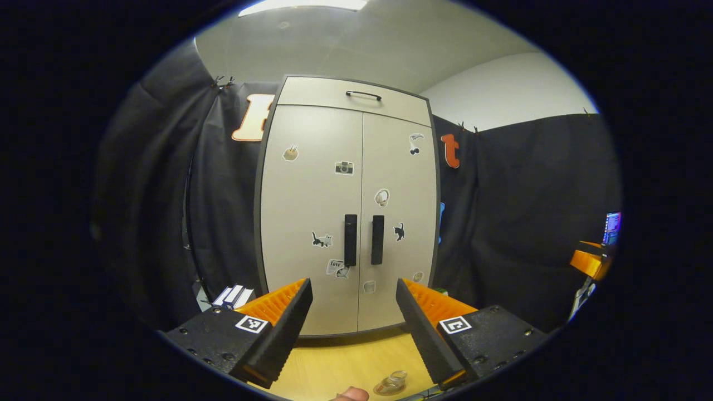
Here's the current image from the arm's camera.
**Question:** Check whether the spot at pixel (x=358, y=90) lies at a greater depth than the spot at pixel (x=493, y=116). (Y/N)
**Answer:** N

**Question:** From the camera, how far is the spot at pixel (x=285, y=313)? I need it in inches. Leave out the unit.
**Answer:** 3.3

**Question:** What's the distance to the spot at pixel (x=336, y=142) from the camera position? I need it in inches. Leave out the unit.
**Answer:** 16.9

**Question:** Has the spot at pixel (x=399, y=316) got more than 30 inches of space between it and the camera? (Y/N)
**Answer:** N

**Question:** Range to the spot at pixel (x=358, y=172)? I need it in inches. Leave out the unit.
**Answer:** 17.4

